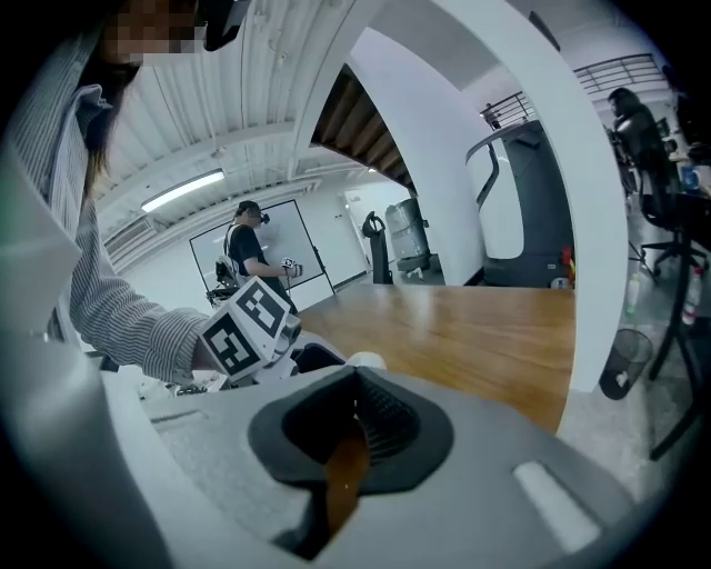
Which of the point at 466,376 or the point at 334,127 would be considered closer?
the point at 466,376

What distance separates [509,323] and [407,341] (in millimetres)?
197

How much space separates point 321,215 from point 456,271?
3116 millimetres

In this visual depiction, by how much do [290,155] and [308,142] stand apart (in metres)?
0.33

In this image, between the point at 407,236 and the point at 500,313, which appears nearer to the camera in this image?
the point at 500,313

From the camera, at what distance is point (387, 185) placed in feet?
13.51

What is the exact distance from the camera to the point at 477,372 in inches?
7.29

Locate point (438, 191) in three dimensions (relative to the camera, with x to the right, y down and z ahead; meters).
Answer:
(0.572, -0.633, 1.027)

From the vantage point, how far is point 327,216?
3.53m

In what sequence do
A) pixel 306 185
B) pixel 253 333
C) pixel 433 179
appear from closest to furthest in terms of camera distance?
pixel 253 333
pixel 433 179
pixel 306 185

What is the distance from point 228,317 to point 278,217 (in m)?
1.59

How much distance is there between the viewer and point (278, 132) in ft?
5.17

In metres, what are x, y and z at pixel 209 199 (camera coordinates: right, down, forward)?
(-2.664, -1.492, 2.273)

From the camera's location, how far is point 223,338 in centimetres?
12.6

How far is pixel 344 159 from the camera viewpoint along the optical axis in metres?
2.92

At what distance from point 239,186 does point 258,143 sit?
1.04m

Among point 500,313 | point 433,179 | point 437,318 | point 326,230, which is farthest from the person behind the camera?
point 326,230

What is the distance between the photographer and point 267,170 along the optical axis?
2423 mm

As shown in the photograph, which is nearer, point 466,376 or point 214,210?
point 466,376

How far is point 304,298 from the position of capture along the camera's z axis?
10.220ft

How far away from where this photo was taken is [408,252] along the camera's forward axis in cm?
242.2

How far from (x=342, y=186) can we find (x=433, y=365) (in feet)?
13.82

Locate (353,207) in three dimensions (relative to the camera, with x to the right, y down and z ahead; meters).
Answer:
(-0.066, -1.763, 3.768)
